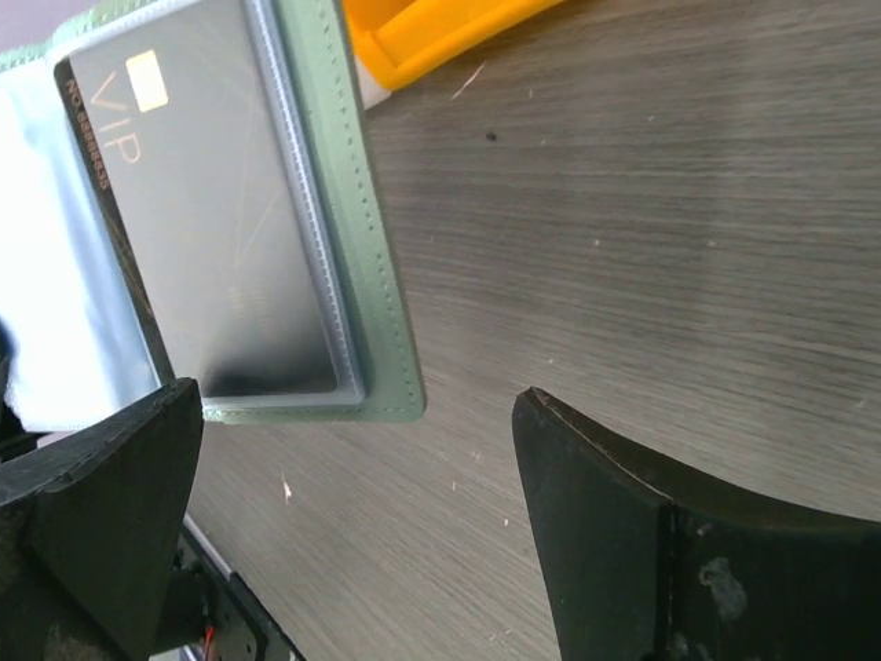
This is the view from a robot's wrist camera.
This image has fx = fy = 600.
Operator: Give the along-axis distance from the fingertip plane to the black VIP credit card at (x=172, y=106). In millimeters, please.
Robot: Roughly 34 mm ahead of the tips.
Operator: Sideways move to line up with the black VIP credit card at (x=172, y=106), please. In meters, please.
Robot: 0.038 m left.
